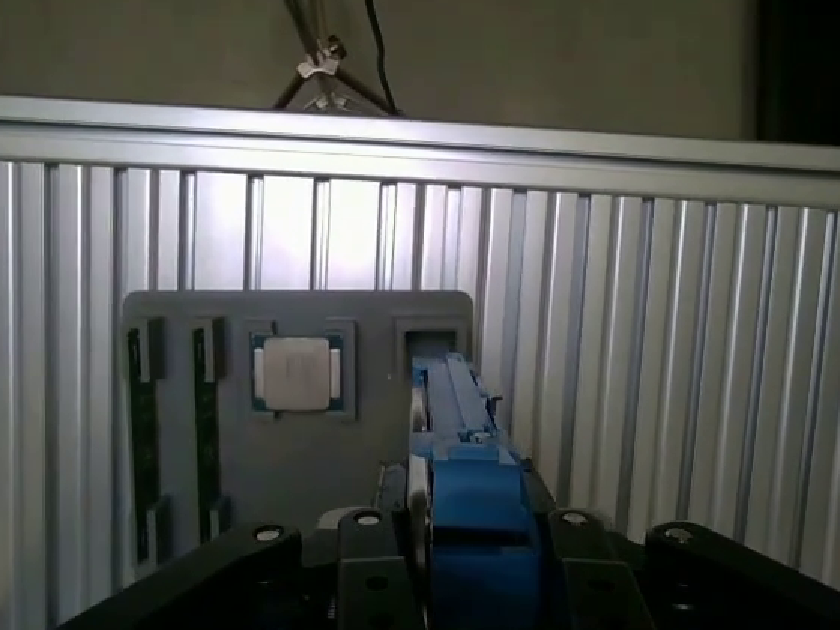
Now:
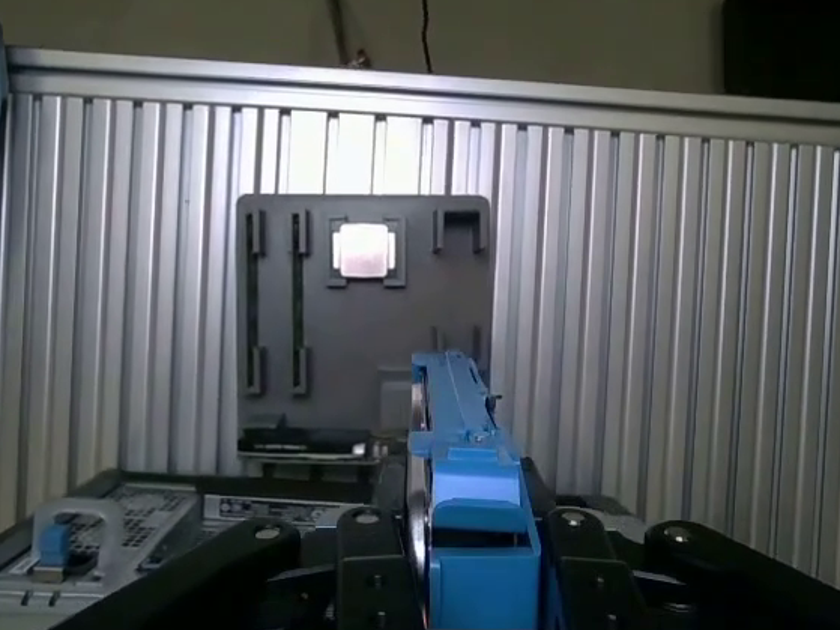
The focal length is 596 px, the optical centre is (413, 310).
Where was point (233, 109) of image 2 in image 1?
[116, 169]
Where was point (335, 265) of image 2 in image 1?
[259, 394]
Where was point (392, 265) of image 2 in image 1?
[337, 393]
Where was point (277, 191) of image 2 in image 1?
[181, 284]
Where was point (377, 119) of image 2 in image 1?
[318, 182]
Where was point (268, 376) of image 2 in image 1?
[172, 532]
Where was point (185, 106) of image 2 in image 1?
[48, 165]
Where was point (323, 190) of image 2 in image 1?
[246, 282]
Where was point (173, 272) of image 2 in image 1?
[42, 396]
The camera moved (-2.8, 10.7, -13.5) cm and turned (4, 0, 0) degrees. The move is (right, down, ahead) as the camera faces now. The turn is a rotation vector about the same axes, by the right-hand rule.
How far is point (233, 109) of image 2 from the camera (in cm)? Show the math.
In image 1: (116, 169)
Lens distortion: small
Corrected for the turn = (116, 169) rotated by (-4, 0, 0) degrees = (120, 212)
Shift in x = 120 − 233 = -113 px
Pixels from centre = 120 − 413 = -293 px
Depth = (focal length × move right − pixels from centre × move ahead) ÷ shift = (596 × (-2.8) − (-293) × (-13.5)) ÷ (-113) = (-1668.8 − 3955.5) ÷ (-113) = -5624.3 ÷ (-113) = 49.8 cm
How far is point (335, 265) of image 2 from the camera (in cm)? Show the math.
In image 1: (259, 394)
Lens distortion: small
Corrected for the turn = (259, 394) rotated by (-4, 0, 0) degrees = (257, 437)
Shift in y = 437 − 265 = 172 px
Pixels from centre = 437 − 310 = 127 px
Depth = (focal length × move down − pixels from centre × move ahead) ÷ shift = (596 × 10.7 − 127 × (-13.5)) ÷ 172 = (6377.2 − (-1714.5)) ÷ 172 = 8091.7 ÷ 172 = 47.0 cm
